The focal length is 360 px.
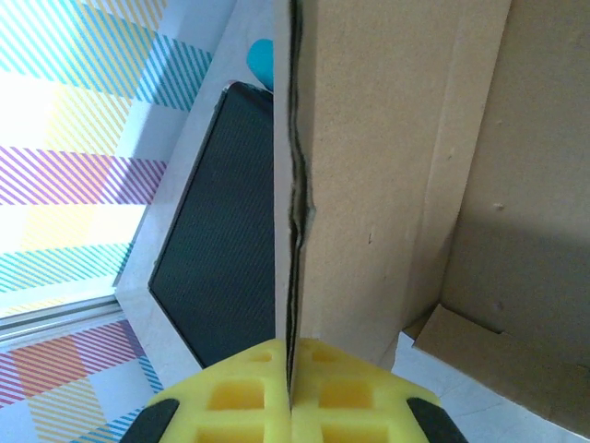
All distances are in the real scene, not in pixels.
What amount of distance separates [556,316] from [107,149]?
1.698 ft

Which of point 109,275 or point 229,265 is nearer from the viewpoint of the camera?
point 229,265

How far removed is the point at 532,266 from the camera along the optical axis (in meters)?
0.262

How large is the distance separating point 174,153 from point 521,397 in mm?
494

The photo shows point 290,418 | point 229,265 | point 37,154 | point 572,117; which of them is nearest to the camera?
point 290,418

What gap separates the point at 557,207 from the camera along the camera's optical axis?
24.3 cm

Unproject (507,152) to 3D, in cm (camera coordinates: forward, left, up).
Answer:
(25.6, -15.6, 5.0)

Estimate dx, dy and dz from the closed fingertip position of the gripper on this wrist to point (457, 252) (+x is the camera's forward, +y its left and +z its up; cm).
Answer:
(20.0, -13.6, 1.1)

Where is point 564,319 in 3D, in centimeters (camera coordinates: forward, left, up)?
(25.4, -19.5, -6.9)

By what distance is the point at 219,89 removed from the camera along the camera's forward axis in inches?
18.44

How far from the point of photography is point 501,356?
0.878ft

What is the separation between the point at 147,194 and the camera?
1.899 ft

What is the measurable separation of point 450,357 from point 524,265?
88 mm

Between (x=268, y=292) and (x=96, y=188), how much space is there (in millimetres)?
328

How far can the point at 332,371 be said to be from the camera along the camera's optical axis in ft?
0.239

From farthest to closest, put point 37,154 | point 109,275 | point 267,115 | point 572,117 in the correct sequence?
point 109,275, point 37,154, point 267,115, point 572,117

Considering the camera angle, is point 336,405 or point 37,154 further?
point 37,154

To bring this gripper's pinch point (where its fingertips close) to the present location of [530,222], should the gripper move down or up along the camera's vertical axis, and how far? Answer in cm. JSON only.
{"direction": "up", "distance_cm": 3.5}

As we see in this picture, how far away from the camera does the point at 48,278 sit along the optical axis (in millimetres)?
575

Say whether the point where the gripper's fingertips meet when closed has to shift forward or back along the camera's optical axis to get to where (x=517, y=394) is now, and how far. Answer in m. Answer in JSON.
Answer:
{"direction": "forward", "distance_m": 0.152}

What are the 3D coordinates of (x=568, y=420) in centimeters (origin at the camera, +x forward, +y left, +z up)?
(22.4, -17.3, -12.3)

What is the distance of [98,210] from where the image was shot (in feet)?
1.789

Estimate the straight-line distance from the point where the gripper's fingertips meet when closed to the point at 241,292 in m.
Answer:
0.284

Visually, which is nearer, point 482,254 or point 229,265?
point 482,254

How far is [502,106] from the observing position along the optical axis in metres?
0.252

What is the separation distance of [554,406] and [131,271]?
24.08 inches

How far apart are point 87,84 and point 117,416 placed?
19.91 inches
